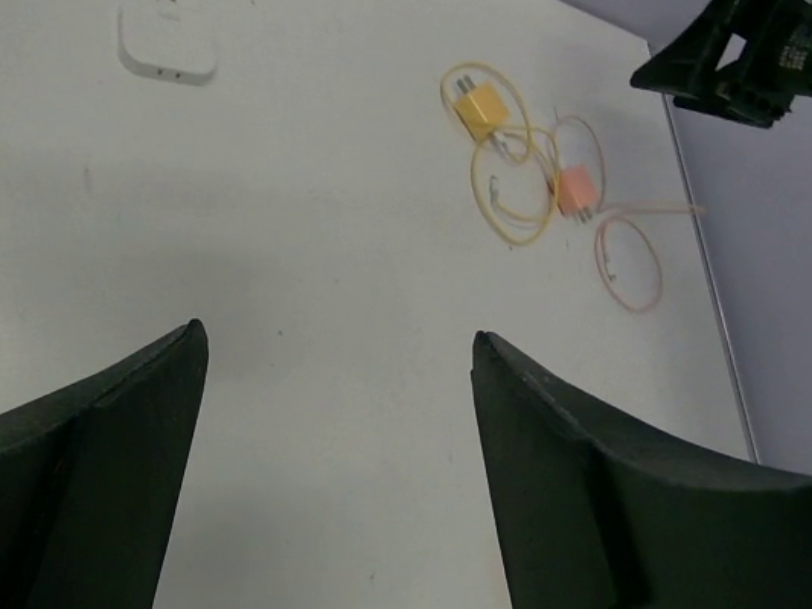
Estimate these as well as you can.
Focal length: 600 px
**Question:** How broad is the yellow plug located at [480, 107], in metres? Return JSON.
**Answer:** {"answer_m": 0.046}

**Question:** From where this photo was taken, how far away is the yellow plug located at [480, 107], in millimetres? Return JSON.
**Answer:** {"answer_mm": 564}

